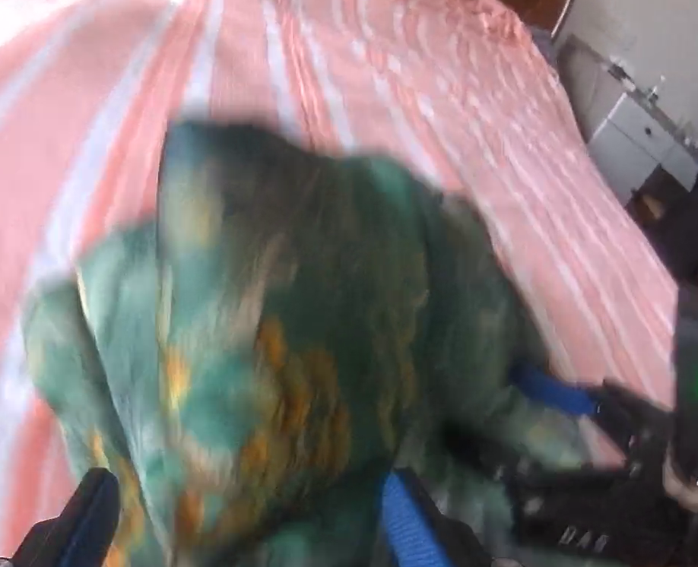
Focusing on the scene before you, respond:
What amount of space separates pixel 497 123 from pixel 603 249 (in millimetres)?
371

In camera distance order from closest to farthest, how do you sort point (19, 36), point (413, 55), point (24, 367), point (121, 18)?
point (24, 367) → point (19, 36) → point (121, 18) → point (413, 55)

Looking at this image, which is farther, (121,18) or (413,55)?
(413,55)

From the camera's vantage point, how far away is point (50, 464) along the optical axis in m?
0.192

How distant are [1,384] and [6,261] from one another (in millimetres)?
95

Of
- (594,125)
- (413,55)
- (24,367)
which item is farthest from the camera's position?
(594,125)

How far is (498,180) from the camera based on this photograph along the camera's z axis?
2.393 ft

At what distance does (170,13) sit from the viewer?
695 mm

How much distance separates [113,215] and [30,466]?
19.9 cm

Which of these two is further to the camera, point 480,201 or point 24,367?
point 480,201

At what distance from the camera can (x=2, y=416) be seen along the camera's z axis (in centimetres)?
19.5

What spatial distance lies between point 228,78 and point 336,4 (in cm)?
74.2

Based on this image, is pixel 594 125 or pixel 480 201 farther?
pixel 594 125

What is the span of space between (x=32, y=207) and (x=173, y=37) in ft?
1.497

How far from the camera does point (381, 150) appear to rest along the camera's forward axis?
23.74 inches

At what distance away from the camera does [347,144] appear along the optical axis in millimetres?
573

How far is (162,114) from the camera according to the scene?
0.442 meters

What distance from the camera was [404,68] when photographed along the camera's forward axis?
955 millimetres

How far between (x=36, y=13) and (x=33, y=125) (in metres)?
0.415

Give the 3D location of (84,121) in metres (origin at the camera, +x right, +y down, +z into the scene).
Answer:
(-0.241, -0.166, 0.383)

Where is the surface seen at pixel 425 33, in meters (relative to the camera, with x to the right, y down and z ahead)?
(0.259, -0.743, 1.254)

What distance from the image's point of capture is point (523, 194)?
0.740 m

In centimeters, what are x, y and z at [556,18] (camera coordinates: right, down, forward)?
(91.3, -111.4, 160.2)
